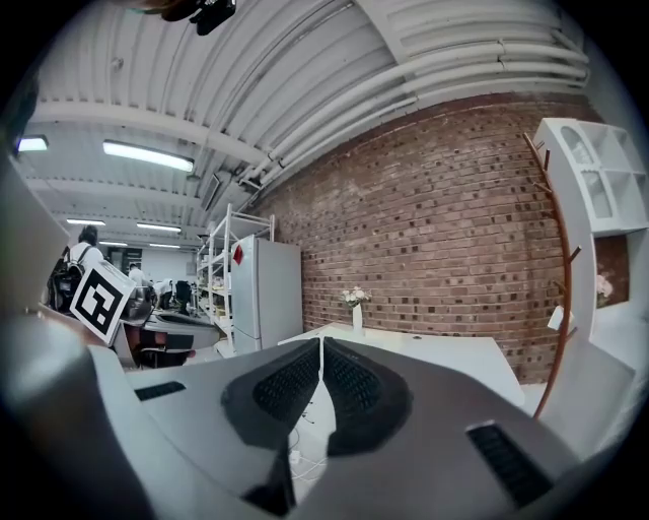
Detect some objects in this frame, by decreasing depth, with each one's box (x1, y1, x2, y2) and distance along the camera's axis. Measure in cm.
white metal shelving rack: [197, 204, 275, 358]; 249.2 cm
silver refrigerator: [231, 236, 303, 354]; 121.2 cm
white flower vase: [353, 304, 364, 335]; 110.7 cm

